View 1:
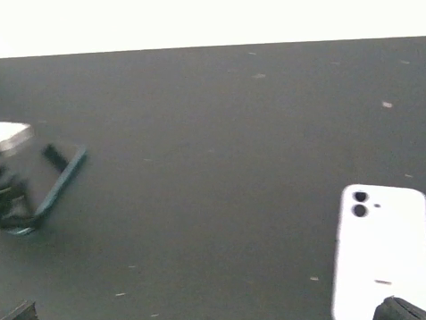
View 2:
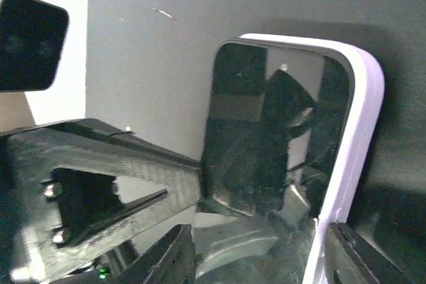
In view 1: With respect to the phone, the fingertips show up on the left side of the frame.
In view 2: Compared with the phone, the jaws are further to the left in the image.
